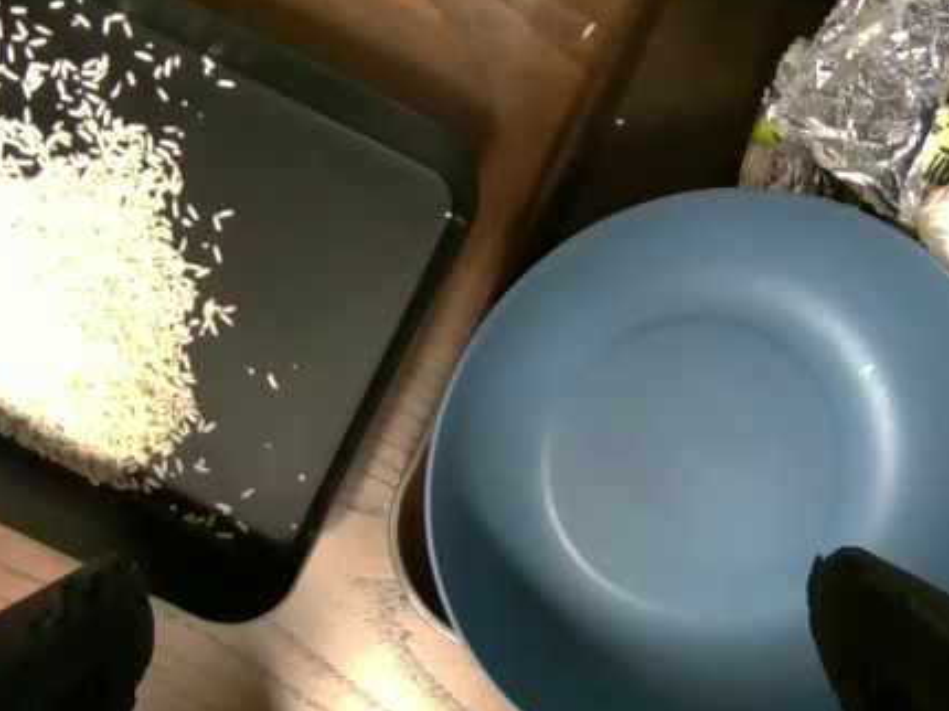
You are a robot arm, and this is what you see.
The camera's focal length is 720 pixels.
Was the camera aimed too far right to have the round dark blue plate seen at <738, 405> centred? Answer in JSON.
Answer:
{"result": "no"}
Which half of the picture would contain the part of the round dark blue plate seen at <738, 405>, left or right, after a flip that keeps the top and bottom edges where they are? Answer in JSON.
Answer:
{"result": "left"}
